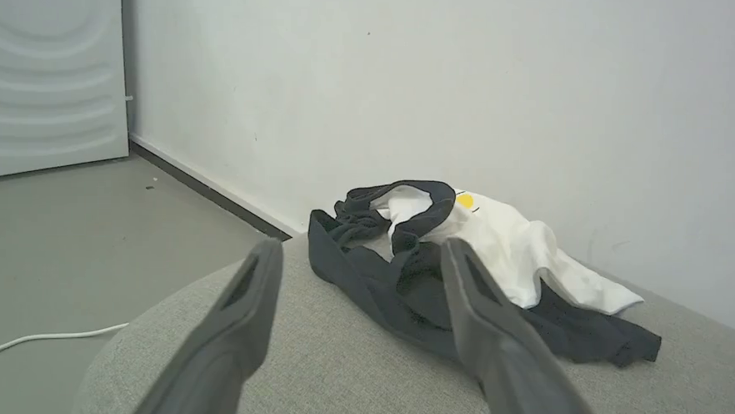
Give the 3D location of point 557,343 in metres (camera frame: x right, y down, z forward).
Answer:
(0.150, 0.108, 0.327)

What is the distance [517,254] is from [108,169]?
1.411 metres

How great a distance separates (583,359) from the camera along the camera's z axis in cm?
32.5

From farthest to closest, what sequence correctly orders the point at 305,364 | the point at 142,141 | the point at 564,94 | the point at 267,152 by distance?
the point at 142,141
the point at 267,152
the point at 564,94
the point at 305,364

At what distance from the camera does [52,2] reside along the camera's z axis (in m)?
1.034

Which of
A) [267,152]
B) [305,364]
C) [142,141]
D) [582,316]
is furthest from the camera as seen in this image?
[142,141]

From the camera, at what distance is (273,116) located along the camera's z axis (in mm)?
1001

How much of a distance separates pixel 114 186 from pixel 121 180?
5.6cm

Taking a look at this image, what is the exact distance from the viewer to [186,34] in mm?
1103

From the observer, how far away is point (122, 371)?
11.25 inches

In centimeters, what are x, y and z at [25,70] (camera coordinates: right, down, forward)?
(-90.5, -36.0, 106.5)

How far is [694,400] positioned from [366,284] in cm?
26.8

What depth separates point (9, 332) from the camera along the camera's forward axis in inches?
27.63

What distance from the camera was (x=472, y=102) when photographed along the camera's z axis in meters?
0.703

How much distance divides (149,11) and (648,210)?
4.341ft

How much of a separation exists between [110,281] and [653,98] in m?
1.031

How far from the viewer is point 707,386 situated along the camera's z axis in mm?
324

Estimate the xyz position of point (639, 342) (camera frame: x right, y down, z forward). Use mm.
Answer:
(222, 111, 333)

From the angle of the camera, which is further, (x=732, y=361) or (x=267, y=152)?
(x=267, y=152)

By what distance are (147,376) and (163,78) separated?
116.5 centimetres

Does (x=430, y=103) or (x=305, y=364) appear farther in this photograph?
(x=430, y=103)

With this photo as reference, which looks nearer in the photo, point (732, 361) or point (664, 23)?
point (732, 361)

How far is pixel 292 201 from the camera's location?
1.053 meters
